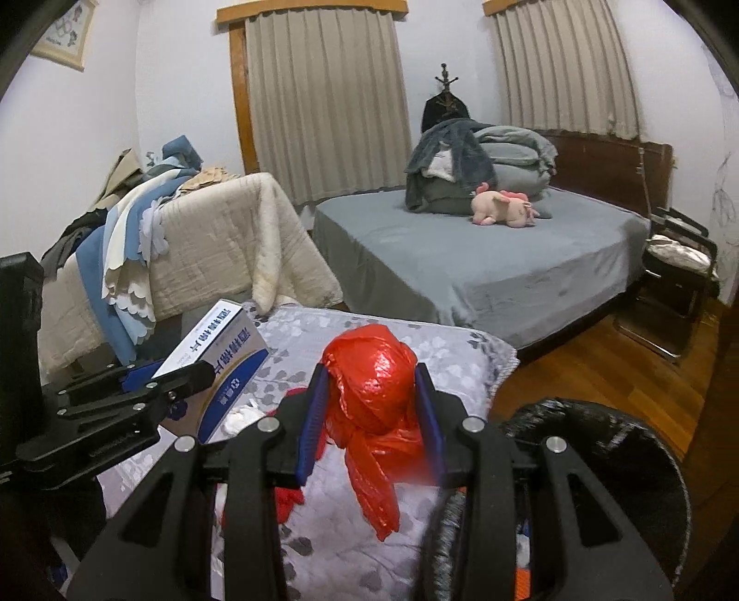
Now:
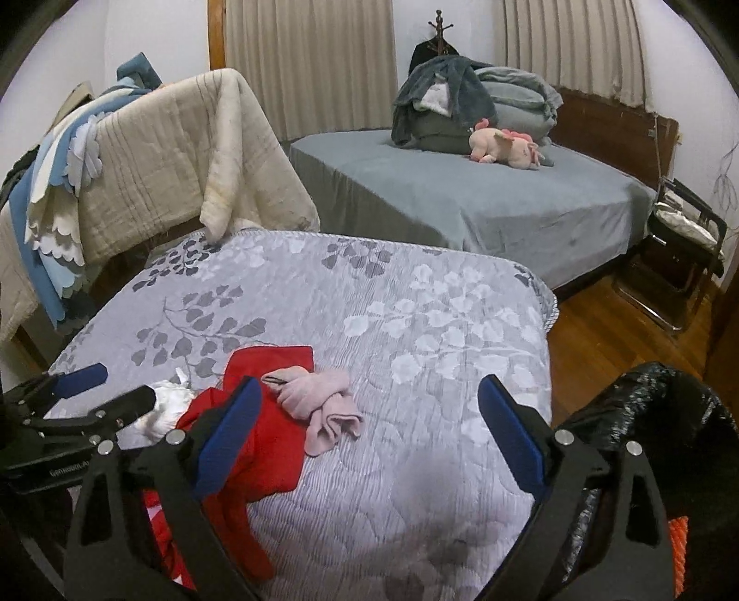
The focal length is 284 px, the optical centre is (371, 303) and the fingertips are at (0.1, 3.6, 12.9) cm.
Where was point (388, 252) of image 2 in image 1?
[385, 327]
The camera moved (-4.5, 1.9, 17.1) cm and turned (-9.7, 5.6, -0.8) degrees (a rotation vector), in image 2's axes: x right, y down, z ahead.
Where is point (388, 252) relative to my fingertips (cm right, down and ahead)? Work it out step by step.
Match in image 1: (385, 327)
Lens distortion: small
Without the rotation = (385, 327) rotated by (9.7, -5.6, 0.8) degrees = (357, 279)
Parallax in x = 357 - 388 = -31 px
Pixels from centre = 357 - 371 = -14 px
Depth = (focal length * move right - pixels from centre * move ahead) / parallax = (284 * (-4.5) - (-14) * 17.1) / (-31) = (-1278 - (-239.4)) / (-31) = -1038.6 / (-31) = 33.5 cm
Right of the camera = (x - centre x) * depth / focal length = (388 - 371) * 33.5 / 284 = 2.0 cm
Down from the camera = (y - centre y) * depth / focal length = (252 - 303) * 33.5 / 284 = -6.0 cm
From the fingertips = (right, down, depth) - fingertips = (2.0, -6.0, 33.5) - (0.1, 3.6, 12.9) = (1.9, -9.6, 20.6) cm
If I closed now, would that point be between the fingertips? no
